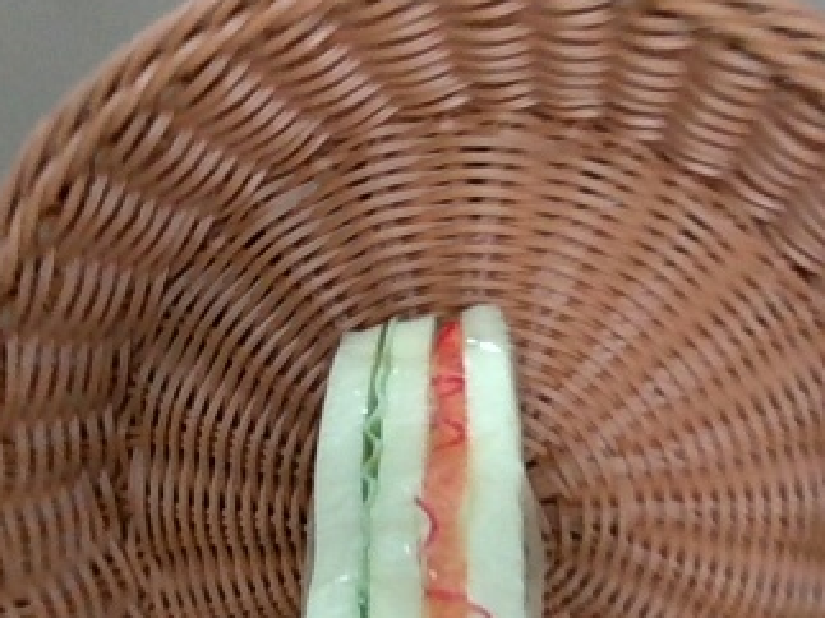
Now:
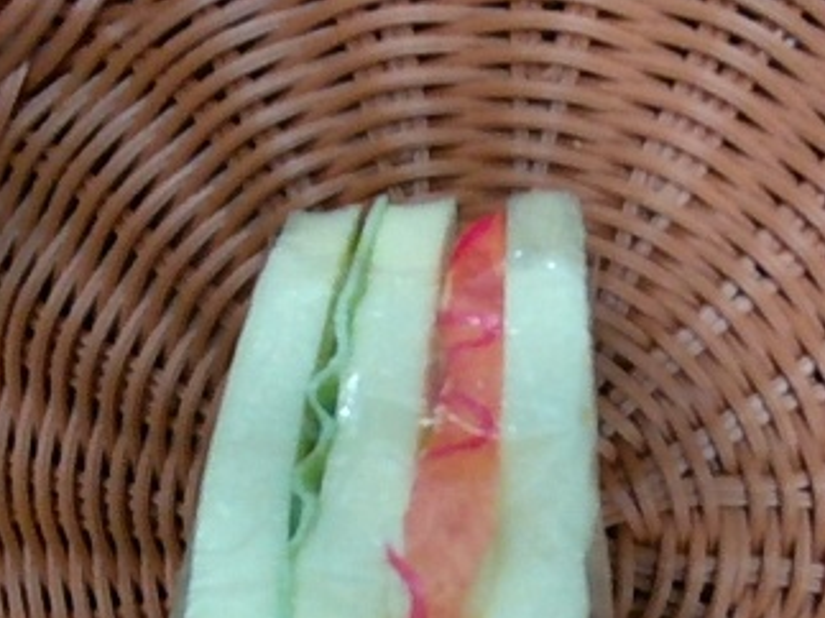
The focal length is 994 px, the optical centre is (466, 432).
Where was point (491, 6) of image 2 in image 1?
[440, 203]
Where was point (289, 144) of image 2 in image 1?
[331, 295]
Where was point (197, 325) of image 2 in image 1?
[286, 409]
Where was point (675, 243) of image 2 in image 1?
[563, 325]
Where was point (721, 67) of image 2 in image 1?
[575, 223]
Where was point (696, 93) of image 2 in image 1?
[563, 239]
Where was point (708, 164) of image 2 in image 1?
[576, 279]
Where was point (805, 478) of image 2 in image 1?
[660, 451]
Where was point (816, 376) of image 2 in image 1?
[656, 391]
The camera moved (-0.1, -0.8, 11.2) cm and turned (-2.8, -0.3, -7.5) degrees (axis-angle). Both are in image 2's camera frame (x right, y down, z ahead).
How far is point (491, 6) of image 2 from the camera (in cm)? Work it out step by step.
Match in image 1: (440, 203)
Lens distortion: small
Without the rotation = (440, 203) rotated by (2.8, 0.3, 7.5) degrees = (479, 150)
Disparity in y = 150 - 6 = 144 px
Pixels from centre = 150 - 432 = -282 px
Depth = (focal length × move down - pixels from centre × move ahead) / disparity = (994 × (-0.8) - (-282) × 11.2) / 144 = (-795.2 - (-3158.4)) / 144 = 2363.2 / 144 = 16.4 cm
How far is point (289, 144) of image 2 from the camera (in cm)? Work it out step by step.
Match in image 1: (331, 295)
Lens distortion: small
Without the rotation = (331, 295) rotated by (2.8, 0.3, 7.5) degrees = (358, 229)
Disparity in y = 229 - 144 = 85 px
Pixels from centre = 229 - 432 = -203 px
Depth = (focal length × move down - pixels from centre × move ahead) / disparity = (994 × (-0.8) - (-203) × 11.2) / 85 = (-795.2 - (-2273.6)) / 85 = 1478.4 / 85 = 17.4 cm
